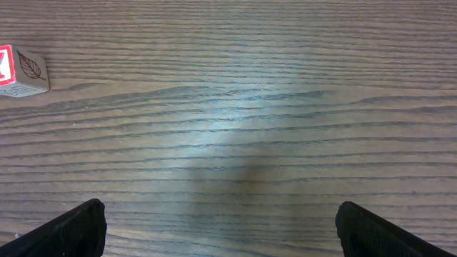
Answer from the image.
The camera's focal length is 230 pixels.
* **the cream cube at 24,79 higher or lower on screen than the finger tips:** higher
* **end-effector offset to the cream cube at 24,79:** 15.5 cm left, then 3.2 cm up, then 10.2 cm forward
